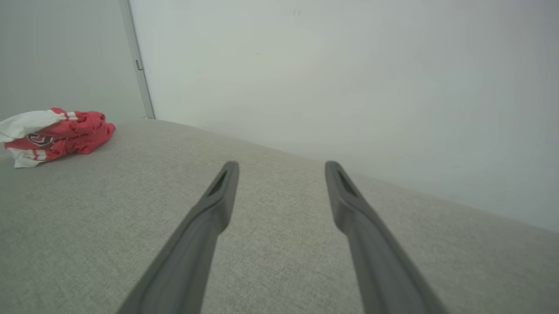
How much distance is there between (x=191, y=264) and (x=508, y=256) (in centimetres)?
29.4

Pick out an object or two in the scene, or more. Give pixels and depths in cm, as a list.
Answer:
- garment (55, 130): 31.5 cm

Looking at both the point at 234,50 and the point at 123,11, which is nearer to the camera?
the point at 234,50

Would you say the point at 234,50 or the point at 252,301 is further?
the point at 234,50

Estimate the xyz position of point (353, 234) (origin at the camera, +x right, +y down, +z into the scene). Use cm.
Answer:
(2.6, 2.7, 7.5)

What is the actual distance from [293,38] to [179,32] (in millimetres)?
408

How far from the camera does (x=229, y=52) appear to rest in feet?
1.979

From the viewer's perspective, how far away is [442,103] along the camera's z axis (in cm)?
39.9

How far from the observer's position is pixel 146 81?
85.6 cm

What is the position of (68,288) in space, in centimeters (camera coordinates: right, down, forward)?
(-16.2, 10.1, 15.5)

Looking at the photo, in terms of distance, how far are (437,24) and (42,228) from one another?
2.030 feet

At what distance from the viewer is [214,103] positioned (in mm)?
711

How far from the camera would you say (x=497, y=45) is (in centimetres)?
32.9

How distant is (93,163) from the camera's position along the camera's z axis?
1.051 feet

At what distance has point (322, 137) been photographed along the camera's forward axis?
553 mm

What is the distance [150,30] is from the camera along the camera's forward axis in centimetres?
73.4

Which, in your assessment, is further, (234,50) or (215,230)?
(234,50)

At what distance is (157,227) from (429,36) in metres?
0.510
